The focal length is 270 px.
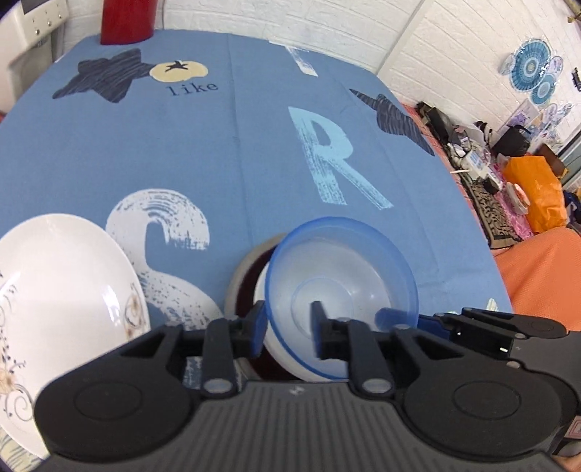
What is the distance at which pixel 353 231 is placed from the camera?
179 mm

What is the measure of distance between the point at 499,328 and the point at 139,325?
0.741 feet

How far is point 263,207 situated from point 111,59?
0.46 m

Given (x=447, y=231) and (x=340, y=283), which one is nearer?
(x=340, y=283)

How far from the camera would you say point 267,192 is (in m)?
0.29

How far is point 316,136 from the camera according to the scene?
387mm

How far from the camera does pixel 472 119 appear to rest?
97.2 centimetres

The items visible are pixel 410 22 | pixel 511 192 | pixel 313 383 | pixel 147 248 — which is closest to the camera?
pixel 313 383

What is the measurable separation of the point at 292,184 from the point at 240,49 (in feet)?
1.41

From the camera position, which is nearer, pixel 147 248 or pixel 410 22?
pixel 147 248

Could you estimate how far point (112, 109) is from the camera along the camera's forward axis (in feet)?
0.90

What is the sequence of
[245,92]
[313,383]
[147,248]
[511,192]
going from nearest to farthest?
[313,383]
[147,248]
[245,92]
[511,192]

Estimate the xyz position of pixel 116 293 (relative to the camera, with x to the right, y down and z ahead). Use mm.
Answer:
(-133, 38, 160)

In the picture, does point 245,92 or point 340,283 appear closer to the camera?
point 340,283

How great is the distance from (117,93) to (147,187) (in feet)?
0.70

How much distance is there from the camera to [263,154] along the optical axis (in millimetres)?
323

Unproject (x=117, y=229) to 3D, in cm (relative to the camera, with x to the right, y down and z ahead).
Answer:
(-16.8, -1.1, 20.8)

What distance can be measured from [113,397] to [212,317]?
0.17m

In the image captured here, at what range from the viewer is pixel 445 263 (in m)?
0.35

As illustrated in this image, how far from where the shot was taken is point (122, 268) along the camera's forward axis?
153 mm

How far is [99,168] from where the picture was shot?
0.23m

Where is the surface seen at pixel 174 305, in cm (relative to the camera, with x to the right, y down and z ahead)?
(-10.2, 5.1, 19.8)

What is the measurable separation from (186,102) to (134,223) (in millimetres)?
216
